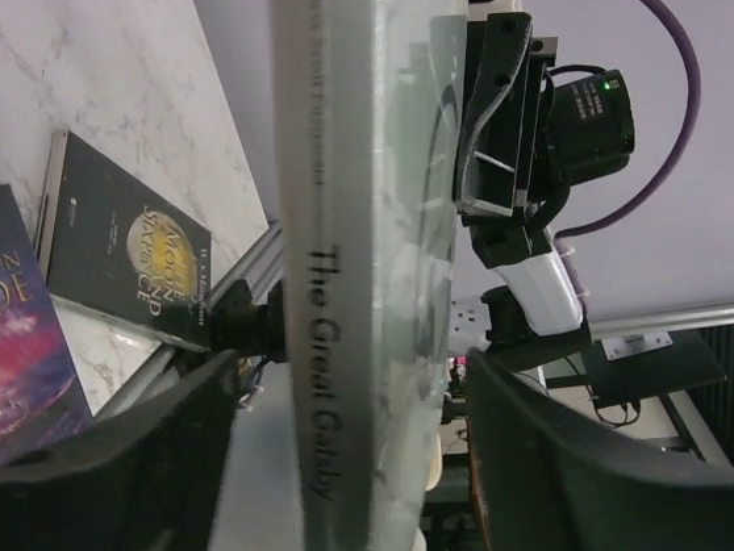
Find the difference in distance from the camera, pixel (203, 193) versus pixel (371, 133). Give it in m.
Answer: 0.575 metres
Find the difference in distance from the camera, pixel (526, 335) versus pixel (396, 38). Give it in m.
Answer: 0.494 metres
Find the difference in distance from the camera, pixel (80, 33) versus pixel (508, 29). Give it in m.
Answer: 0.235 metres
What's the camera depth reading for pixel (129, 280)? Give it in m.
Answer: 0.469 metres
Between pixel (526, 335) and pixel (508, 29), what's the distance? Give it in m.
Answer: 0.401 metres
